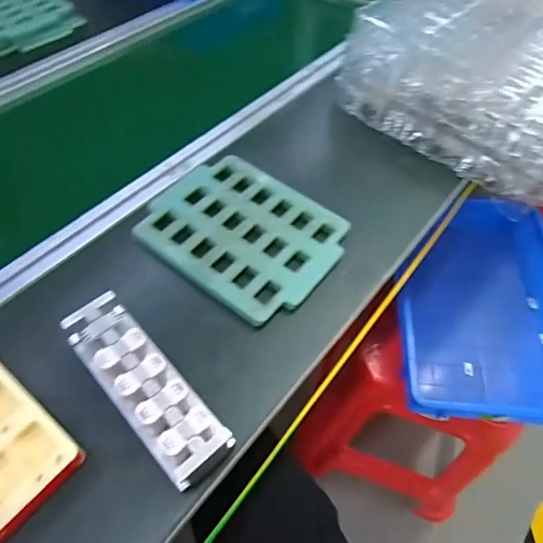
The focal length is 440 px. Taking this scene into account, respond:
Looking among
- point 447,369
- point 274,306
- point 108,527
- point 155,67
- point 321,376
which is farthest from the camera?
point 155,67

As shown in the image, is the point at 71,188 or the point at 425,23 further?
the point at 71,188

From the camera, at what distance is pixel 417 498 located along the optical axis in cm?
92.7

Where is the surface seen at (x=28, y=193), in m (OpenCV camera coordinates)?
(-0.422, -0.135, 0.761)

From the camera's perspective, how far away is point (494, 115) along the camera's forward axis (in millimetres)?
566

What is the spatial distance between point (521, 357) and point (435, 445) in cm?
42.5

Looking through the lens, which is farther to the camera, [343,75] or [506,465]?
[506,465]

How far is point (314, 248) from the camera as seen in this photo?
0.519 metres

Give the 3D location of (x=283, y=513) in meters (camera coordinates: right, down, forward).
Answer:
(0.012, 0.256, 0.463)

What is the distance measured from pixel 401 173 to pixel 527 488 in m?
0.842

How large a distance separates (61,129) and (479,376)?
0.875m

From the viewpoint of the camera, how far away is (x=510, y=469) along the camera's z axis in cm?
103.7

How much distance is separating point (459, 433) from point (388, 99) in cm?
55.7

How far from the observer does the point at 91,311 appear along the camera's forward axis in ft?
1.396

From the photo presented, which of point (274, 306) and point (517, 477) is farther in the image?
point (517, 477)

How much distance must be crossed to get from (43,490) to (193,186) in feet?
1.211

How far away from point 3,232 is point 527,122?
77.1cm

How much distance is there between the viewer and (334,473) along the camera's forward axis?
0.953 metres

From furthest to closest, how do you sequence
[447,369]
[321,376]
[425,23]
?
[447,369] → [425,23] → [321,376]

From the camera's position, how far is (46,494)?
359mm

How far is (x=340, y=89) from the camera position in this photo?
27.38 inches

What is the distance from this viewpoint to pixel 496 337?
78.7 cm

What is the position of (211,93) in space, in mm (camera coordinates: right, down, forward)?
(-159, -468, 1155)
